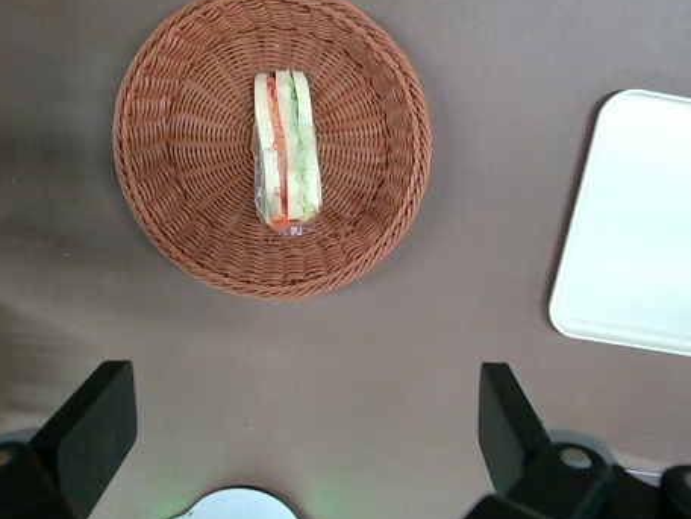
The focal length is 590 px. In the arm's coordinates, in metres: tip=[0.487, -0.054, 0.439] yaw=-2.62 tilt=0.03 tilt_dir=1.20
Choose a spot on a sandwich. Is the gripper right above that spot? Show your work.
Sandwich: at (285, 147)
Where the gripper would land: (352, 155)
Offset right in the picture ≈ -0.055 m
Offset up in the picture ≈ 0.017 m
Picture right, in the arm's axes = (cos(yaw), sin(yaw)) = (cos(-2.62), sin(-2.62)) = (-0.867, -0.498)
Picture up, in the arm's axes = (-sin(yaw), cos(yaw)) = (0.498, -0.867)
Move = offset right * picture right + offset up * picture up = -0.055 * (-0.867, -0.498) + 0.017 * (0.498, -0.867) = (0.056, 0.013) m
Target = tip + move = (0.487, -0.054) + (0.056, 0.013) = (0.543, -0.041) m
Length of the move = sqrt(0.056^2 + 0.013^2) = 0.057 m
Lined up (within 0.02 m)? 0.057 >= 0.02, so no
